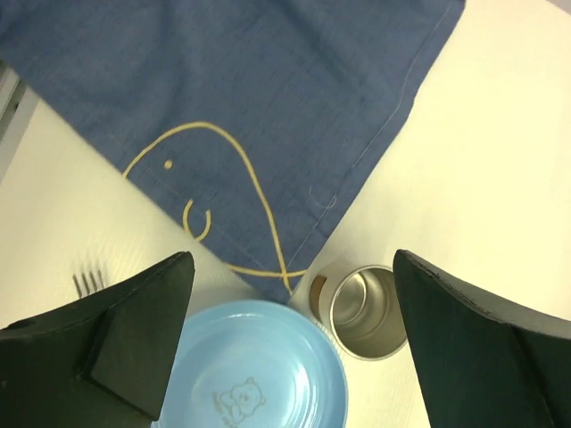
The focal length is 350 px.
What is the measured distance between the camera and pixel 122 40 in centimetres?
32.5

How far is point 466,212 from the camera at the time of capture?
0.400 meters

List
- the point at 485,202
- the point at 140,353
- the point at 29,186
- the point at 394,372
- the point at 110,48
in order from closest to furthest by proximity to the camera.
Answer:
the point at 140,353 → the point at 29,186 → the point at 110,48 → the point at 394,372 → the point at 485,202

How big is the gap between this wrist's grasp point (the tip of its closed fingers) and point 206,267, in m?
0.203

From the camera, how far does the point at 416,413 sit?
0.375 m

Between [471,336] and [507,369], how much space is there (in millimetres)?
14

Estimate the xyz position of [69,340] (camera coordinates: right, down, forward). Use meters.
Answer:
(-0.044, 0.025, 0.068)

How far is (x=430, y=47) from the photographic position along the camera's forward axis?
39.4cm

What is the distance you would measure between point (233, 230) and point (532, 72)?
0.420 m

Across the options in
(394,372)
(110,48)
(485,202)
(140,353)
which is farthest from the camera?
(485,202)

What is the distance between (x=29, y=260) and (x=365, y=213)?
1.039 feet

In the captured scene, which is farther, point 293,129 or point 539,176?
point 539,176

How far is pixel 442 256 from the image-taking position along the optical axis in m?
0.391

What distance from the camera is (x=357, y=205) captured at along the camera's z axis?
0.370 metres

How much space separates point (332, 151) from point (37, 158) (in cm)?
27.4

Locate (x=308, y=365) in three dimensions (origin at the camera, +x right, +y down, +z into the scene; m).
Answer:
(0.018, 0.150, 0.345)

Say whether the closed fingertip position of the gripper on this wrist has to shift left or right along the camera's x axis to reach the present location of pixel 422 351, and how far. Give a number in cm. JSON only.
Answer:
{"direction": "right", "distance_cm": 4.3}

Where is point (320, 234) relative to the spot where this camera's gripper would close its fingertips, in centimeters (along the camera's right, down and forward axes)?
(3.0, 0.1, 20.6)

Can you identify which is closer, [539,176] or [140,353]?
[140,353]

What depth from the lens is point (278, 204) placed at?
0.350 metres

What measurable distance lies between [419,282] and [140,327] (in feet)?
0.292

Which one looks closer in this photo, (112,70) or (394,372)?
(112,70)

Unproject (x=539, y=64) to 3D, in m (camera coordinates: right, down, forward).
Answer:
(0.316, -0.190, 0.437)

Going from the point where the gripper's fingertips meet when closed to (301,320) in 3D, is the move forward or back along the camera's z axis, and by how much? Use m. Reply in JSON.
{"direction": "forward", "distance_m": 0.180}

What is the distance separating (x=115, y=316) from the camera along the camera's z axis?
85 mm

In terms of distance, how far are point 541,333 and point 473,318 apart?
0.065ft

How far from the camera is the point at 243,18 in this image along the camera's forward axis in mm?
351
